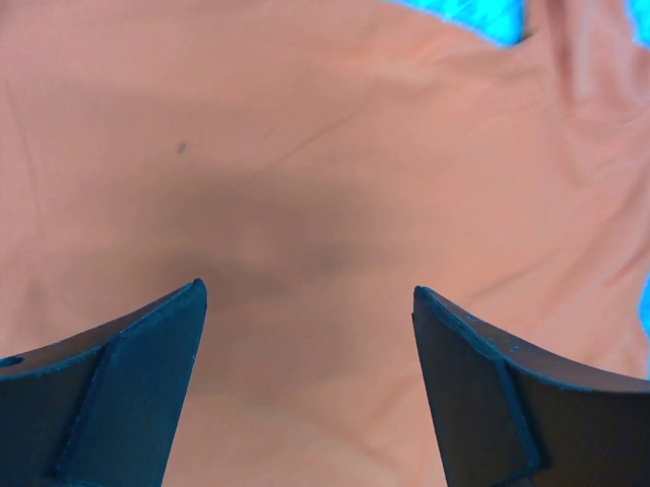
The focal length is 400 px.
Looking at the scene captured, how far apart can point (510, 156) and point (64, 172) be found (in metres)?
0.283

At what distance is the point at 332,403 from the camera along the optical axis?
25.2 centimetres

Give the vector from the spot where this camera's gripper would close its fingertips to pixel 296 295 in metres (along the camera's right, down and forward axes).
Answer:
(-0.010, 0.011, 0.081)

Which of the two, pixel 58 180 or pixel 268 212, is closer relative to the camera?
pixel 58 180

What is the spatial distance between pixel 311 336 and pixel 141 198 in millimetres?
121

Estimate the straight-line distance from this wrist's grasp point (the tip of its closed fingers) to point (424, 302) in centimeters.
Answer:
4.3

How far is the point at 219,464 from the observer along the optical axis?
0.223m

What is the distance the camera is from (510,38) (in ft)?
0.919

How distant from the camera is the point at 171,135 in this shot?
190 millimetres

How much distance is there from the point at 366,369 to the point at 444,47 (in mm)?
216

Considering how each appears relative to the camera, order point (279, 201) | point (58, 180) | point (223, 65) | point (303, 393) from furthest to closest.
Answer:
1. point (303, 393)
2. point (279, 201)
3. point (223, 65)
4. point (58, 180)

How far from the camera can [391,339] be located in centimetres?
26.7

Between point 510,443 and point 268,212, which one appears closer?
point 510,443

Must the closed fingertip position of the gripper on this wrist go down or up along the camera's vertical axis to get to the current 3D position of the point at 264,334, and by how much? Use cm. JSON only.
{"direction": "down", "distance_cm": 3.2}

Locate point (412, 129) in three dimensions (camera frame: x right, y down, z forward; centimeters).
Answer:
(5.7, -7.4, 25.2)

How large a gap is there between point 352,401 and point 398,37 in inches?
9.08

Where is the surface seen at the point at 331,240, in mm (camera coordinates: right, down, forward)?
(5, -3, 236)

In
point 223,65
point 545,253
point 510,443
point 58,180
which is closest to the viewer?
point 510,443

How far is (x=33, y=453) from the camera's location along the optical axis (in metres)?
0.064

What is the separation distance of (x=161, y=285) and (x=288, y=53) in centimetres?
13.8

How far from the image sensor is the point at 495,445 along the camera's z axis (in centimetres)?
7.7

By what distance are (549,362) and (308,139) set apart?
0.571 feet

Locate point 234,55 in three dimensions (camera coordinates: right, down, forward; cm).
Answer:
(-4.5, -9.6, 19.8)

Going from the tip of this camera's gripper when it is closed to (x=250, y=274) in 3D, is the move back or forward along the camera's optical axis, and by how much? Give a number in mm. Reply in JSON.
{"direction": "forward", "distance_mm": 67}

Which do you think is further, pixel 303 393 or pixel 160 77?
pixel 303 393

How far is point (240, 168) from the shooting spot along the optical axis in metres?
0.207

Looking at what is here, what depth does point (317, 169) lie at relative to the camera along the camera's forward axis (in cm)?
22.6
